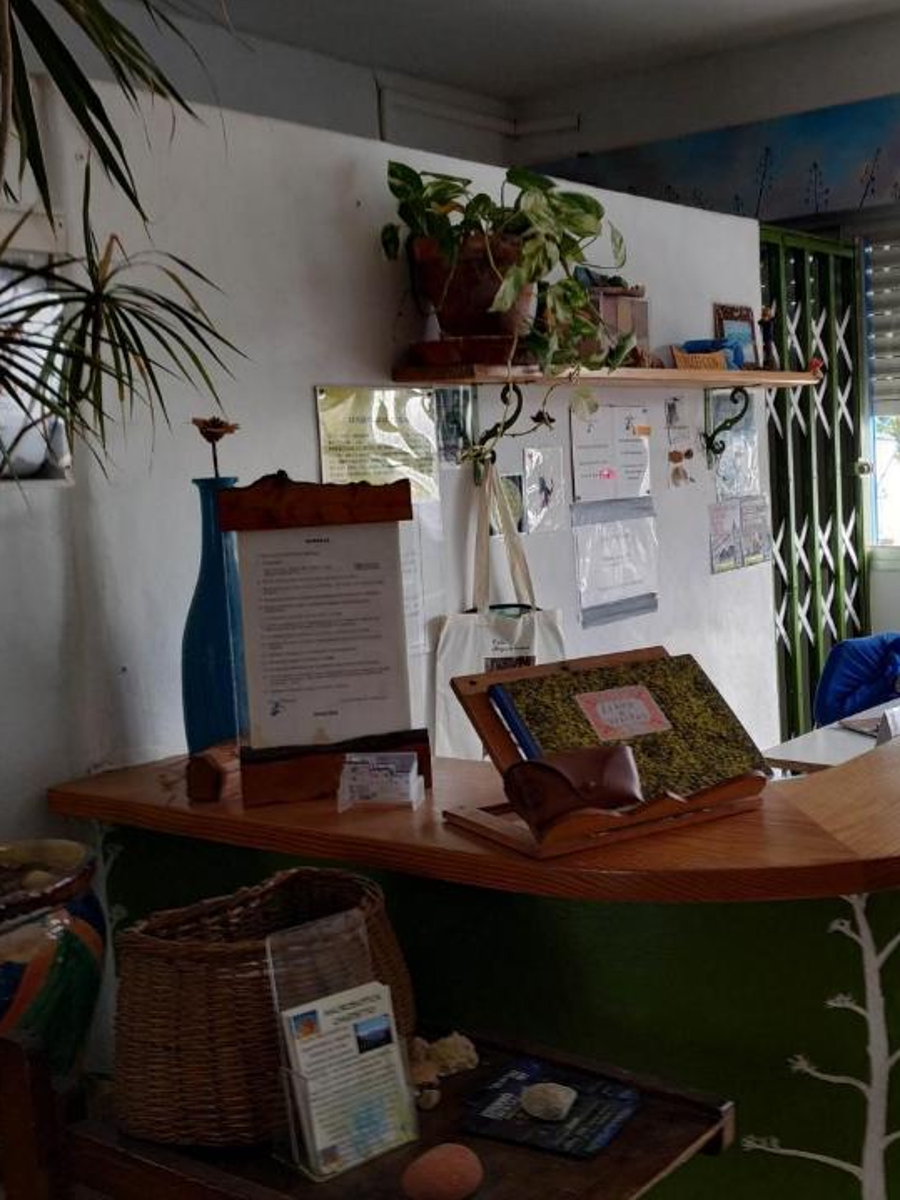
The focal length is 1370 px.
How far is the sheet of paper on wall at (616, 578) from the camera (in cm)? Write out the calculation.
Edge pixels: (614, 518), (614, 622)
Real span ≈ 25.2 cm
Apparent span = 622 - 518 = 104 px
Distance = focal length × real span / apparent span = 1370 × 25.2 / 104 = 332.0 cm
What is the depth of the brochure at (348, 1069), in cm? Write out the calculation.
Edge pixels: (326, 995), (362, 1165)
Real span ≈ 17.9 cm
Apparent span = √((362 - 326)² + (1165 - 995)²) = 174 px
Distance = focal length × real span / apparent span = 1370 × 17.9 / 174 = 140.9 cm
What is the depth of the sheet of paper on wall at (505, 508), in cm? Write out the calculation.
Edge pixels: (514, 475), (515, 534)
Real span ≈ 13.0 cm
Apparent span = √((515 - 514)² + (534 - 475)²) = 59 px
Distance = focal length × real span / apparent span = 1370 × 13.0 / 59 = 301.9 cm
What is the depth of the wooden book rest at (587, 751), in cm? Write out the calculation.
Edge pixels: (443, 817), (770, 771)
Real span ≈ 40.0 cm
Apparent span = √((770 - 443)² + (817 - 771)²) = 330 px
Distance = focal length × real span / apparent span = 1370 × 40.0 / 330 = 166.1 cm
